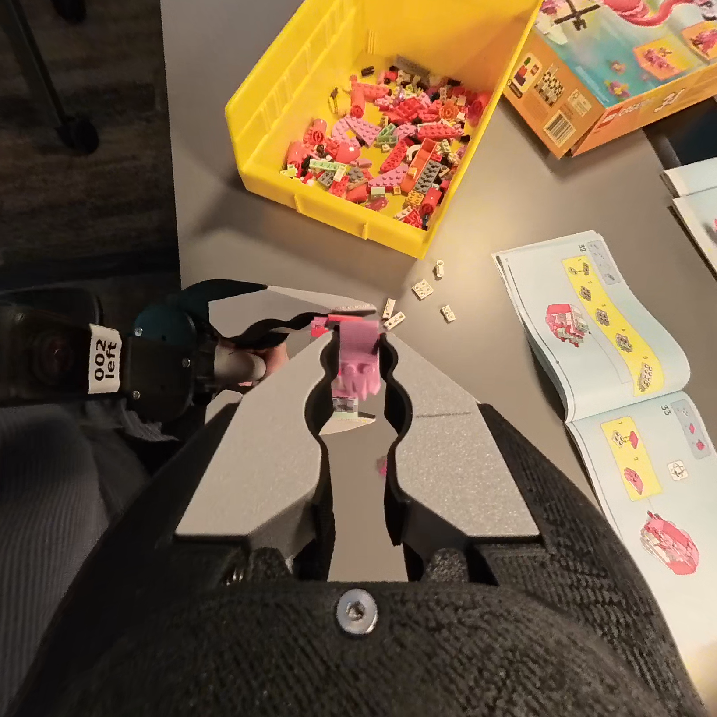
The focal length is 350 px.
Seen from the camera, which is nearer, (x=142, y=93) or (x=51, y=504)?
(x=51, y=504)

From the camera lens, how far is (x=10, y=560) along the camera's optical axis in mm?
202

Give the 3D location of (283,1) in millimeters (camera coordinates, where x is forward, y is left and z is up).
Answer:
(508, 105, 500)

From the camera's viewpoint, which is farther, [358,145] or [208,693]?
[358,145]

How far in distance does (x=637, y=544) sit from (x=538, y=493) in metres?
0.341

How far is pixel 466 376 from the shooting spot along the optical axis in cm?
34.9

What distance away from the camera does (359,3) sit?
430 millimetres

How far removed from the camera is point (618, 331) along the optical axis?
35.2 centimetres

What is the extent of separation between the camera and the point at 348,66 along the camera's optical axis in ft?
1.516

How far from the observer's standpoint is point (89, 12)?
149.5cm

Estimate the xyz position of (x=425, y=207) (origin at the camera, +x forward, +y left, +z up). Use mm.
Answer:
(393, -75, 167)

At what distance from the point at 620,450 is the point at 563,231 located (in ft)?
0.793

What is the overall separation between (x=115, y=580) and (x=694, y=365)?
48.5 cm

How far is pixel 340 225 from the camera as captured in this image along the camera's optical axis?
361 millimetres

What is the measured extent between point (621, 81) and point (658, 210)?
5.68 inches

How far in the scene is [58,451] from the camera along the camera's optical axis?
0.250 meters

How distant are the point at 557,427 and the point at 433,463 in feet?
1.029

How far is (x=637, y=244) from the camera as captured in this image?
398 mm

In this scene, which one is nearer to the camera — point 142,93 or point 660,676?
point 660,676

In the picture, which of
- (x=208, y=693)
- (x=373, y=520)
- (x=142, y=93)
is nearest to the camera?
(x=208, y=693)

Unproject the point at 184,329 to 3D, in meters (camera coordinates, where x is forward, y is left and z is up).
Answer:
(0.217, 0.106, 0.018)

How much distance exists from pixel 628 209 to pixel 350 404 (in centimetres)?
44.7

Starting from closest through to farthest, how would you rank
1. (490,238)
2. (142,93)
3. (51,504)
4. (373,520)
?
(51,504) → (373,520) → (490,238) → (142,93)
